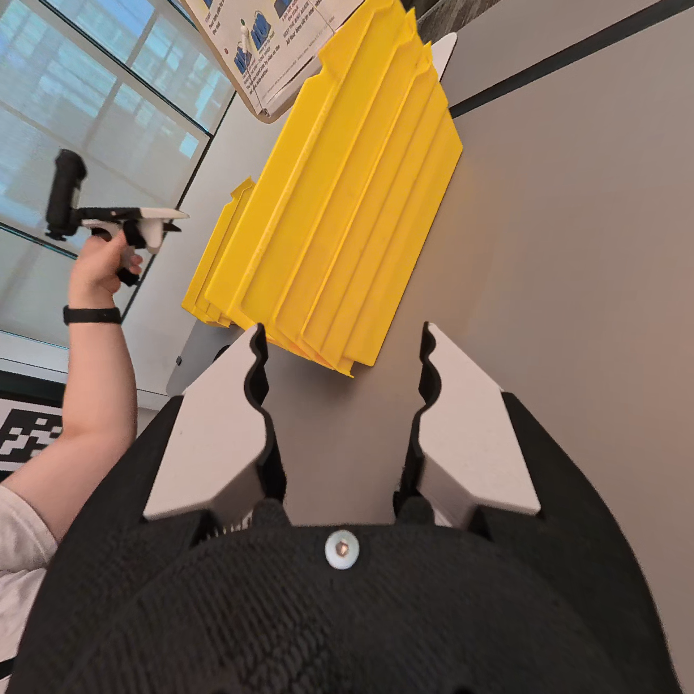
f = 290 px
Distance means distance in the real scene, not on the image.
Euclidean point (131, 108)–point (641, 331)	355.7 cm.
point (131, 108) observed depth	240.5 cm.
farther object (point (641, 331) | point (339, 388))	Point (339, 388).
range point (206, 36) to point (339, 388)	57.1 cm.
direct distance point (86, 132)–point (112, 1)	100.6 cm.
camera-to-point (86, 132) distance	227.1 cm.
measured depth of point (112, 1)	223.4 cm.
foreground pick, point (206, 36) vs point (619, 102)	Point (619, 102).
